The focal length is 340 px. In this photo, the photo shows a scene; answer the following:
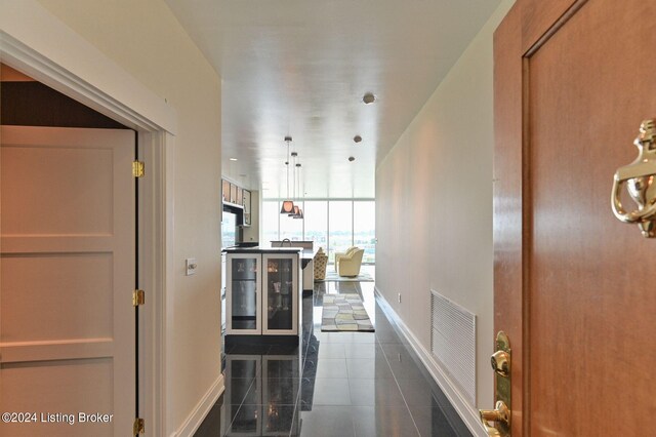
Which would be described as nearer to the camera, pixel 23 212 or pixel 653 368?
pixel 653 368

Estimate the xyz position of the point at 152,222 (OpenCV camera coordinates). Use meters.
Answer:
(-1.00, 0.02, 1.93)

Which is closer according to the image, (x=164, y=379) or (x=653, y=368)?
(x=653, y=368)

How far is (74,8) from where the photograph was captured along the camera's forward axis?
130cm

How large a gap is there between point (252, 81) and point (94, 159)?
1569 mm

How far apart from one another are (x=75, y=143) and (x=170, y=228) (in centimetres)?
67

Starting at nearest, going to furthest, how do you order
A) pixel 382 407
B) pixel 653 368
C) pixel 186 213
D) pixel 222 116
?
pixel 653 368
pixel 186 213
pixel 382 407
pixel 222 116

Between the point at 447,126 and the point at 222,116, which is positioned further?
the point at 222,116

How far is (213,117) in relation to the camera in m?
2.81

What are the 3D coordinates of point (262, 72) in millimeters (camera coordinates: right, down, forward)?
(-544, -1221, 2828)

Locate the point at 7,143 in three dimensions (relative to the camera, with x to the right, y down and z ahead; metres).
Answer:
(-1.68, -0.39, 1.77)

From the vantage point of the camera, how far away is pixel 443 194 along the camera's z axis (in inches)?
118

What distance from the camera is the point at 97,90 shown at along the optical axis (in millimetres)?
1407

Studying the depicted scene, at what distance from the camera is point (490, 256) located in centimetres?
209

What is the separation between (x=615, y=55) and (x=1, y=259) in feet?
8.22

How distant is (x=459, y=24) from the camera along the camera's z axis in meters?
2.15

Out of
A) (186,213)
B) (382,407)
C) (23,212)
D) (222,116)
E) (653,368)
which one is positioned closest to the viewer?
(653,368)

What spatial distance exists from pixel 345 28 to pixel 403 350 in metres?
3.38

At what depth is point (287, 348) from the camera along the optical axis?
4.09 m

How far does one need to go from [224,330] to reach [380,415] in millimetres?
2644

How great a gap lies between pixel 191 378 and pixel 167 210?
1.22 metres

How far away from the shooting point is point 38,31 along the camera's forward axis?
110cm

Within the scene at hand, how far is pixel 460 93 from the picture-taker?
8.46 ft
